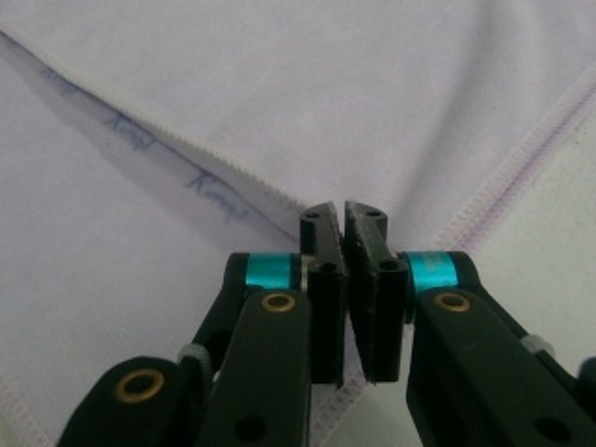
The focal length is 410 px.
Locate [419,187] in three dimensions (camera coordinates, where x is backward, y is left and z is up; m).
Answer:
(-0.139, -0.042, 0.013)

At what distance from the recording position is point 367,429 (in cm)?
8.9

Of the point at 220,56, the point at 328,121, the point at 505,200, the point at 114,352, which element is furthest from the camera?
the point at 220,56

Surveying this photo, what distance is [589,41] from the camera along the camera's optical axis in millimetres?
173

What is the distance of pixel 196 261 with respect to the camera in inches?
5.06

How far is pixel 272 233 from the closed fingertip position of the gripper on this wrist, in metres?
0.018

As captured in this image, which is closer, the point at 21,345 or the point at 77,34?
the point at 21,345

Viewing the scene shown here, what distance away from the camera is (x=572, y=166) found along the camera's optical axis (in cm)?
14.0

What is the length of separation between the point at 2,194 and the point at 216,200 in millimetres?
81

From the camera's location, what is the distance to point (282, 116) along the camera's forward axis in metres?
0.161

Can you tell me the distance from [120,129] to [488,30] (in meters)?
0.166

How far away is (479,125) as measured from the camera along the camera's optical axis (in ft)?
0.499

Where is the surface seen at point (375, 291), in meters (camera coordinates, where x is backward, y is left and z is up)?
(-0.076, -0.015, -0.013)

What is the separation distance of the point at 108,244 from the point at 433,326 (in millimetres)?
110

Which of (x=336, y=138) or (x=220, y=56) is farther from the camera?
(x=220, y=56)

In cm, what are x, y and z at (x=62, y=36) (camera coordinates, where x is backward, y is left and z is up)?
(-20.0, 11.7, 9.3)

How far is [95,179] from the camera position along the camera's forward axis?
14.9 centimetres

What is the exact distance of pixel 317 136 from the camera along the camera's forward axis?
154 millimetres

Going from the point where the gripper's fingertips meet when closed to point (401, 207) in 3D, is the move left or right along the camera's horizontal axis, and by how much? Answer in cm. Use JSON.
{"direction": "right", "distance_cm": 2.6}

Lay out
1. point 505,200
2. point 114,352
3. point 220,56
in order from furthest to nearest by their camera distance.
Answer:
1. point 220,56
2. point 505,200
3. point 114,352

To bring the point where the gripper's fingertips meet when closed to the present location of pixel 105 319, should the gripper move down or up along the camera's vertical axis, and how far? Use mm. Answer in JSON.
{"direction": "down", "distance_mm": 22}

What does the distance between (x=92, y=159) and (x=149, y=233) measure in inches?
1.77

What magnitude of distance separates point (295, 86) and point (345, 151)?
4.2cm

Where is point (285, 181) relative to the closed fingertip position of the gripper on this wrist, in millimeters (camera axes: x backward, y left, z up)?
(-31, 13, 21)

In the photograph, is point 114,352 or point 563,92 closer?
point 114,352

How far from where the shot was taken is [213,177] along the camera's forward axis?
0.478ft

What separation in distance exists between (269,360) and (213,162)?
10.6 cm
